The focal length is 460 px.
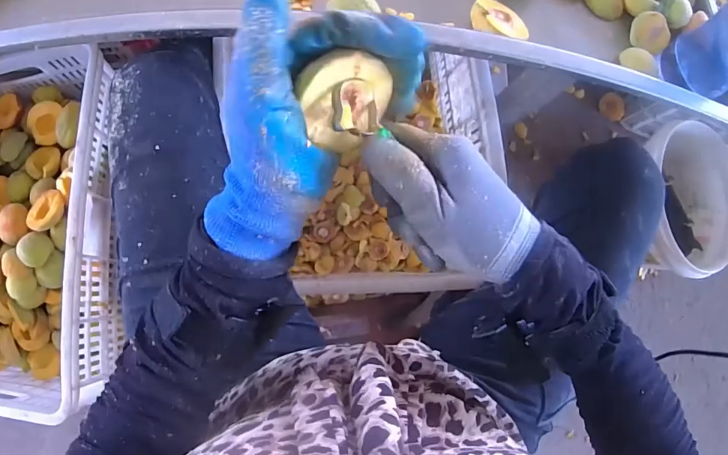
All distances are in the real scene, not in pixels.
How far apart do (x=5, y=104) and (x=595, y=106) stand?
45.55 inches

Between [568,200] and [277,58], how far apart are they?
354 millimetres

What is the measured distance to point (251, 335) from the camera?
279 millimetres

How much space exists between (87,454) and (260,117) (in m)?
0.225

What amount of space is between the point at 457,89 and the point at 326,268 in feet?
1.066

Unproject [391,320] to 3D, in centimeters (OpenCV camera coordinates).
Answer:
(4.7, 14.8, 73.2)

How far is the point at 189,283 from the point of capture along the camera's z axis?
0.803 ft

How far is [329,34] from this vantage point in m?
0.227

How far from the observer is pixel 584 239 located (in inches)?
17.00

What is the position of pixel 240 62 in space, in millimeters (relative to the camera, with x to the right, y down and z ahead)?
(-56, -79, 202)

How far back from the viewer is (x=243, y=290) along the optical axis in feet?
0.835

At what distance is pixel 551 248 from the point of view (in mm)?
255

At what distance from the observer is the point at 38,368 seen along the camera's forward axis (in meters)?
0.568

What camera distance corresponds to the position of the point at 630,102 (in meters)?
0.853

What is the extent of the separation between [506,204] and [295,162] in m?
0.121

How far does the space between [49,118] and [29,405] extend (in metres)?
0.422

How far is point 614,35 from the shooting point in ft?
1.572

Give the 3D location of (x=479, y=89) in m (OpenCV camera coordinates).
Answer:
(0.153, -0.174, 0.561)
